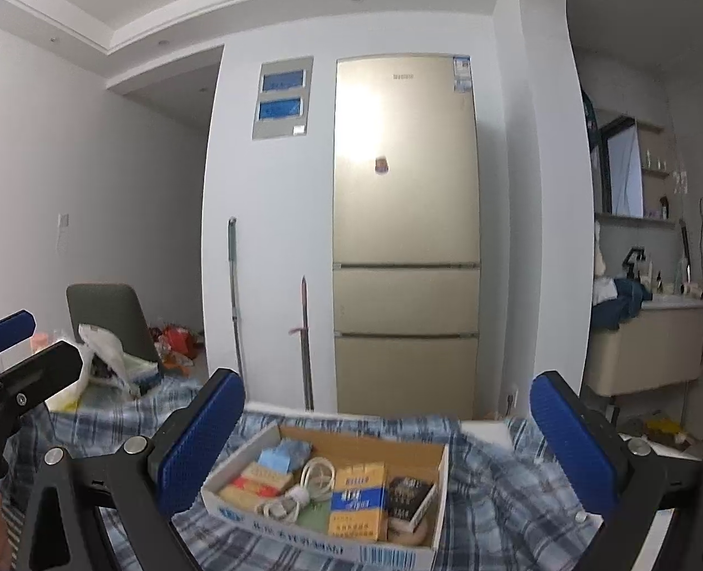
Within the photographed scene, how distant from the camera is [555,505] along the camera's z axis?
9.70 inches

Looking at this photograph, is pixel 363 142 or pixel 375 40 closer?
pixel 363 142

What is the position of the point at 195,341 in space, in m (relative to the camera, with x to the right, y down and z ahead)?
(-1.541, 0.553, 3.097)

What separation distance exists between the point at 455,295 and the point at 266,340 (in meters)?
1.13

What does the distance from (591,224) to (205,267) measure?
6.505 ft

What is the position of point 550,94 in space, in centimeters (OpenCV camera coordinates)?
(80.2, -78.7, 106.7)

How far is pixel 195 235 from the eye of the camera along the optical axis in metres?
3.57

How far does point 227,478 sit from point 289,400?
1616 mm

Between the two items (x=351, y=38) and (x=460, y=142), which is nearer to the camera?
(x=460, y=142)

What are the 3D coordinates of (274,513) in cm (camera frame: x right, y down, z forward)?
(-8.4, 23.2, 28.7)

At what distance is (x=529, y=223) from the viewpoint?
4.208 feet

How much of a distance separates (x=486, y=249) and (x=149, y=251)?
2923 millimetres

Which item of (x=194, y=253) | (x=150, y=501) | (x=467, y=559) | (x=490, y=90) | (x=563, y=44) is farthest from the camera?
(x=194, y=253)

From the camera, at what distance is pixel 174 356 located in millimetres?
2680

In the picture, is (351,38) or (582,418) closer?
(582,418)

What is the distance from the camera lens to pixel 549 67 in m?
1.05

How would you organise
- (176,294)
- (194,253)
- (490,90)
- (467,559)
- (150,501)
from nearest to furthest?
(150,501) → (467,559) → (490,90) → (176,294) → (194,253)

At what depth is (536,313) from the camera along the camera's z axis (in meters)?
1.21

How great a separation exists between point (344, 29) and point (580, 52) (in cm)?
145.9

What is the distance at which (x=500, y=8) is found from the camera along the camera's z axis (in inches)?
49.69

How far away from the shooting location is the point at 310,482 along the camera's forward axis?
1.178 feet

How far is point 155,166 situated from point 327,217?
2307mm

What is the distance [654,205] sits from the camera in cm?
135.1
